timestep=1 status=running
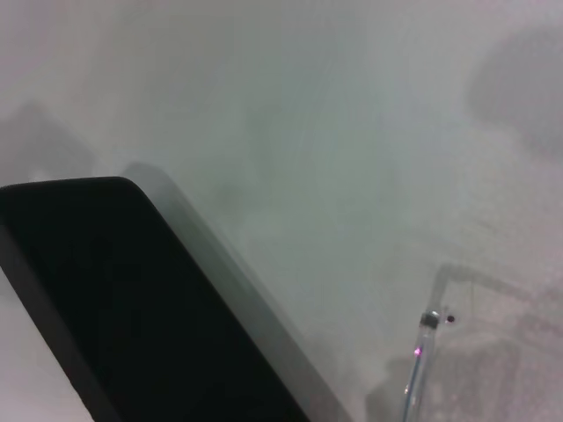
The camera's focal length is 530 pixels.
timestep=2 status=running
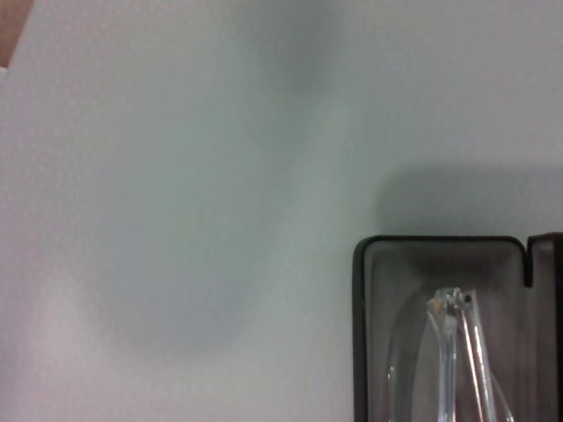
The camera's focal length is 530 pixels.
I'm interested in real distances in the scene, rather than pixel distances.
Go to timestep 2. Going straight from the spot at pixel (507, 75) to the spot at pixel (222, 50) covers 123 millimeters.
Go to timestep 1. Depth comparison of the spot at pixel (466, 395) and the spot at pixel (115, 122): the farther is the spot at pixel (115, 122).
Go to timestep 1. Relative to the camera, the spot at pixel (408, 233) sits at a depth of 235 millimeters.
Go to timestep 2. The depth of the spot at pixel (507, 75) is 234 millimeters.
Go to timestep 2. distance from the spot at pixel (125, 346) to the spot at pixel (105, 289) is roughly 23 millimeters
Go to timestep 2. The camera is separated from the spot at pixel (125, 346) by 208 millimeters.
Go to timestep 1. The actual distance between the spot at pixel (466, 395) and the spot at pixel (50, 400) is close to 196 millimeters.
